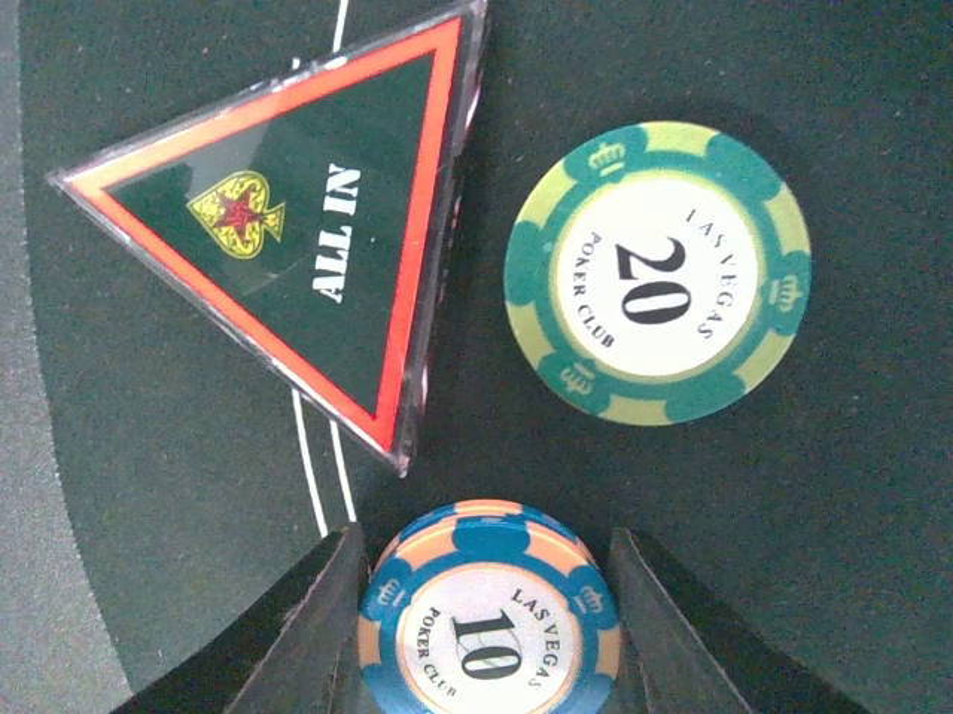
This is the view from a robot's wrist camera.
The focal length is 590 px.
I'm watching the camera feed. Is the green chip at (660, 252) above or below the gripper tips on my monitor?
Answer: above
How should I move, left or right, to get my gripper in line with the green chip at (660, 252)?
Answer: right
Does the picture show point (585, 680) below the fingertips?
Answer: yes
